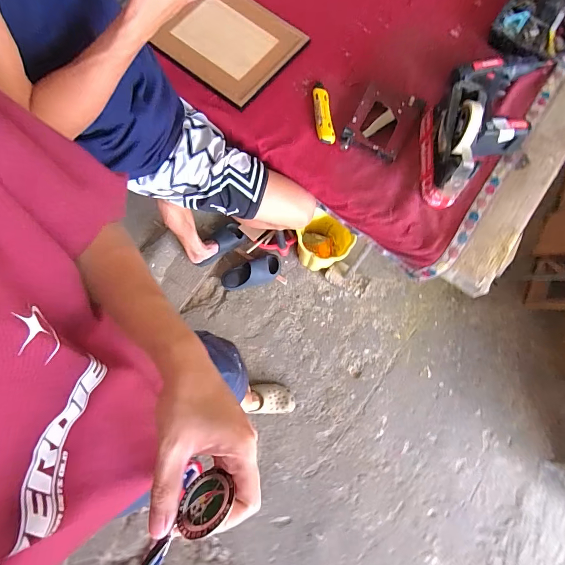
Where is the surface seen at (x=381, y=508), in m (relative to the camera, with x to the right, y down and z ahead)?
(0.358, 0.815, 1.207)

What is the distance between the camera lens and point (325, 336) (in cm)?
135.8

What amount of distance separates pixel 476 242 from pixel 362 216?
22.6 cm

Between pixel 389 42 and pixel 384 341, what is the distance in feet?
3.266

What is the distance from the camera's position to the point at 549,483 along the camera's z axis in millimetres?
1237

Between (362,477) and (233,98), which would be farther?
(362,477)

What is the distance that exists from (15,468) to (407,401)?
1304 mm

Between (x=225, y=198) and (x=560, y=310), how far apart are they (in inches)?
54.50

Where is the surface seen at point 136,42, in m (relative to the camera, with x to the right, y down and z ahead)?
(-0.185, -0.304, 0.423)

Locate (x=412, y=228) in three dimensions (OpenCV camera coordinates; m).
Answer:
(0.258, -0.107, 0.663)

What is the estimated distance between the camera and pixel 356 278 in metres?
1.350

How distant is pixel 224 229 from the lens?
1404 mm

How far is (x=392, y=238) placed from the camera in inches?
26.57

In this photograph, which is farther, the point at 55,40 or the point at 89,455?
the point at 55,40

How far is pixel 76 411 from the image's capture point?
0.943 ft

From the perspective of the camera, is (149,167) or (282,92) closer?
(149,167)

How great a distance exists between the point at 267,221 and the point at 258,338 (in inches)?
28.35

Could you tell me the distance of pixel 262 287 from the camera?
1.395m

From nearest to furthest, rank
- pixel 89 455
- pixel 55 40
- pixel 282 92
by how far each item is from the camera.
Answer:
pixel 89 455
pixel 55 40
pixel 282 92

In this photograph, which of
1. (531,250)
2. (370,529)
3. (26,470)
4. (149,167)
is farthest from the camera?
(531,250)

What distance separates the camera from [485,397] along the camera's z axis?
4.280 ft

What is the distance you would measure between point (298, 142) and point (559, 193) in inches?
61.33

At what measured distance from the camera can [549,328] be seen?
52.60 inches
